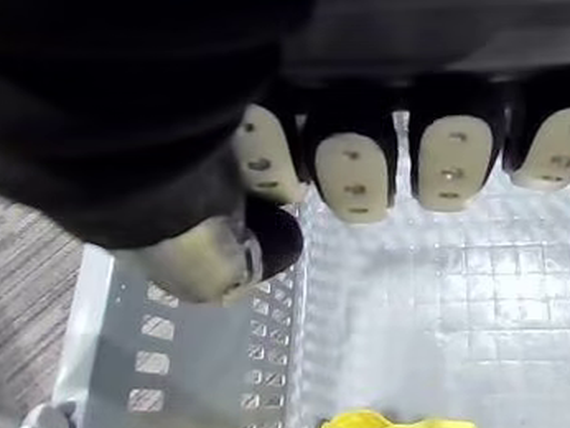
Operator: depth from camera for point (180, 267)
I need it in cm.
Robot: Around 8.6 cm.
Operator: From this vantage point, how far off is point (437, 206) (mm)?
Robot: Around 101 mm.
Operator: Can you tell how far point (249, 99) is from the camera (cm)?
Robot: Around 6.6 cm.
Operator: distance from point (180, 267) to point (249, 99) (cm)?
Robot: Around 3.3 cm.
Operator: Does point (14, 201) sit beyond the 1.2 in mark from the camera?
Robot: Yes.
